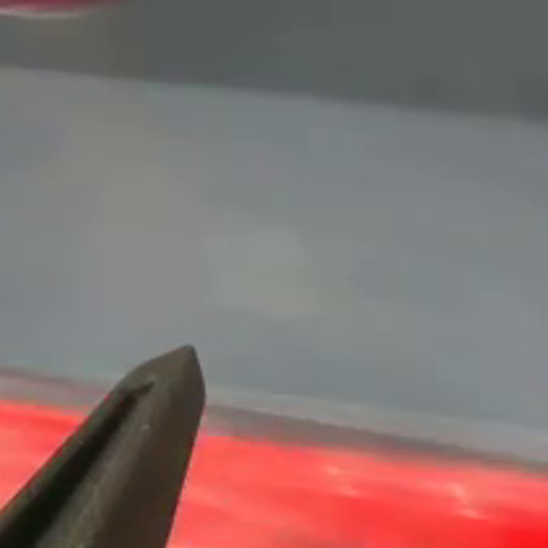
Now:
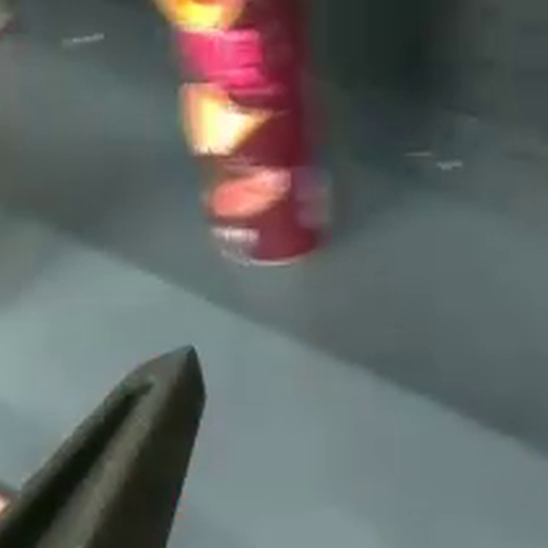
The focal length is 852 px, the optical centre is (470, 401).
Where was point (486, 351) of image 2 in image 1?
[371, 41]
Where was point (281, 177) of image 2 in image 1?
out of view
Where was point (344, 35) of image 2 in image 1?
out of view
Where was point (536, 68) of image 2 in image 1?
out of view
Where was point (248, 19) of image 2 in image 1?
out of view
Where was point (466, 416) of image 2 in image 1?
[369, 103]
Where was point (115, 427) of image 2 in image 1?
on the gripper
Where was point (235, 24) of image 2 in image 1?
out of view
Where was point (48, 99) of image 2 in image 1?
out of view
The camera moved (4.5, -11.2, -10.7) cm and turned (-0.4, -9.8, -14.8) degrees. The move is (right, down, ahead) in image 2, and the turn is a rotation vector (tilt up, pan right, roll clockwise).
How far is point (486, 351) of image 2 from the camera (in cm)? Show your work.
Match in image 1: (371, 41)
Lens distortion: small
Corrected for the turn = (371, 41) rotated by (0.4, 9.8, 14.8) degrees = (612, 38)
Disparity in y = 38 - 351 = -313 px
Pixels from centre = 38 - 401 = -363 px
Depth = (focal length * move down - pixels from centre * move ahead) / disparity = (852 * (-11.2) - (-363) * (-10.7)) / (-313) = (-9542.4 - 3884.1) / (-313) = -13426.5 / (-313) = 42.9 cm
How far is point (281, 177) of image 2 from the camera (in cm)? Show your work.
Match in image 1: out of view, so can't triangulate
Depth by eye ~ 43.5 cm
